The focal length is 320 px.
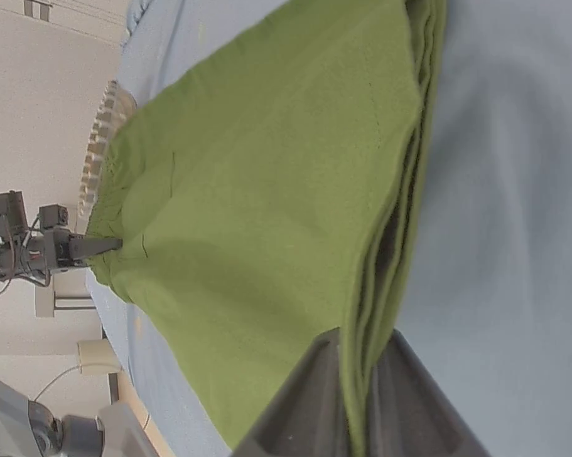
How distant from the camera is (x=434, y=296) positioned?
12.6 cm

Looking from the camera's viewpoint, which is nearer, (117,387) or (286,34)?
(286,34)

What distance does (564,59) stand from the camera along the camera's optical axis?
0.080 meters

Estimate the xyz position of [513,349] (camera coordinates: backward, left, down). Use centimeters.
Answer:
(-9.9, -7.9, 4.8)

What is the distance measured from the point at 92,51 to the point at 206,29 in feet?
8.289

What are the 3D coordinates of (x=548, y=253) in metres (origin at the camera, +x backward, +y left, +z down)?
(-0.090, -0.088, 0.012)

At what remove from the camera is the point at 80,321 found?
3.197 m

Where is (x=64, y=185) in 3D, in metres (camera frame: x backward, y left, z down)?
(-2.900, 2.149, -0.325)

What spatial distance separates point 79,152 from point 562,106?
3387 millimetres

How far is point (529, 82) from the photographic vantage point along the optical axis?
0.300ft

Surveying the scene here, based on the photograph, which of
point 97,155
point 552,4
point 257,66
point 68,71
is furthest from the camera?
point 68,71

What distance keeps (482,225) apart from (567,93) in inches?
2.34

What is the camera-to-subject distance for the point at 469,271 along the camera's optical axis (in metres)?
0.114

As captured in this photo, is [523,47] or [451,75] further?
[451,75]

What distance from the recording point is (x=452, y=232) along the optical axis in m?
0.120

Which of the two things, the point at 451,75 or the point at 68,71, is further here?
the point at 68,71

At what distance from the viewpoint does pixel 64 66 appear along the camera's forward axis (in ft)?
7.018

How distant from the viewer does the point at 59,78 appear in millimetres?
2195

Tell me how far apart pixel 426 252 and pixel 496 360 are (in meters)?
0.051

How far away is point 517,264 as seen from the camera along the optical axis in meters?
0.099

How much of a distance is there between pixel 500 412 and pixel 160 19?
84.8cm

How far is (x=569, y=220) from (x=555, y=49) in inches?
2.56

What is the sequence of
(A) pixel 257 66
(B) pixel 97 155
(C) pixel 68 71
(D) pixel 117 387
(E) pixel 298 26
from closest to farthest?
(E) pixel 298 26
(A) pixel 257 66
(B) pixel 97 155
(C) pixel 68 71
(D) pixel 117 387
